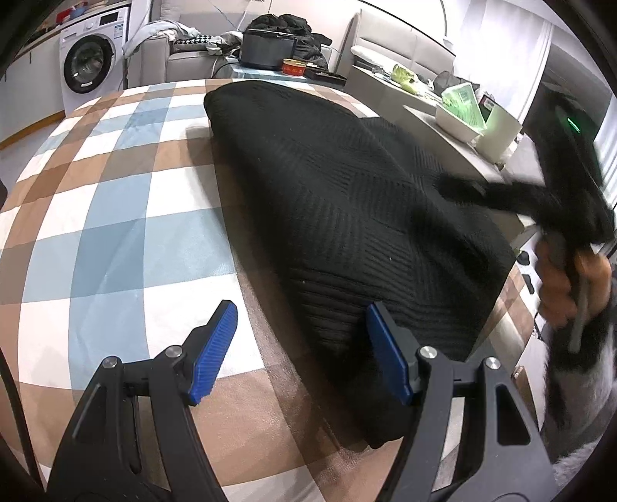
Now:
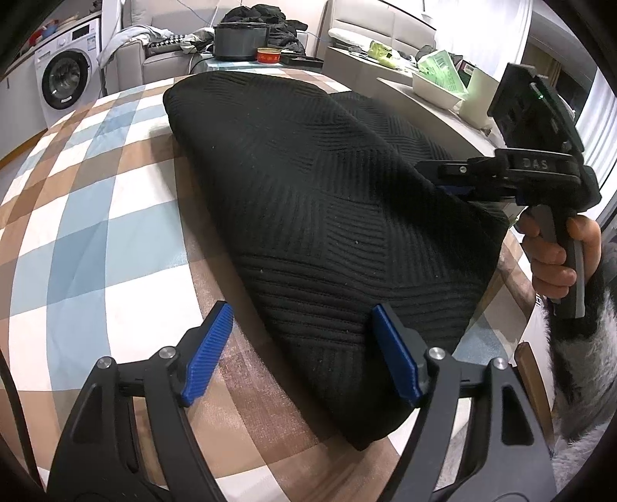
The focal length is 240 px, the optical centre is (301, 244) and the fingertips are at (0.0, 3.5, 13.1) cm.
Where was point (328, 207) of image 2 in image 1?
[363, 227]
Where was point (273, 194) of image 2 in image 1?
[316, 210]
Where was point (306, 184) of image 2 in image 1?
[344, 203]
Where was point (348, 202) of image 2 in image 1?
[380, 225]
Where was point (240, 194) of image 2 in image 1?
[286, 208]
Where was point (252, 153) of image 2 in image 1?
[295, 169]
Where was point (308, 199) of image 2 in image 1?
[346, 218]
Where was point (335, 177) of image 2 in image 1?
[368, 200]
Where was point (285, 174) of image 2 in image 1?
[326, 192]
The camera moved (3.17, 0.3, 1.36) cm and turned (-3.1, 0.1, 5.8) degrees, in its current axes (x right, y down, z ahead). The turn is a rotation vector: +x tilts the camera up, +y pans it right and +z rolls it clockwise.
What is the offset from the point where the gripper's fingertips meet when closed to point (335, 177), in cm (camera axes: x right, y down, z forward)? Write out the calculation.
Match in image 1: (368, 200)
Lens distortion: too large to triangulate
Depth ≈ 18.1 cm
Right of the camera ≈ 2.6 cm
Down from the camera ≈ -5.2 cm
Offset = (right, down, depth) - fingertips = (2.6, -5.2, 18.1) - (0.0, 3.5, 13.1) = (2.6, -8.7, 5.0) cm
Between the fingers? no
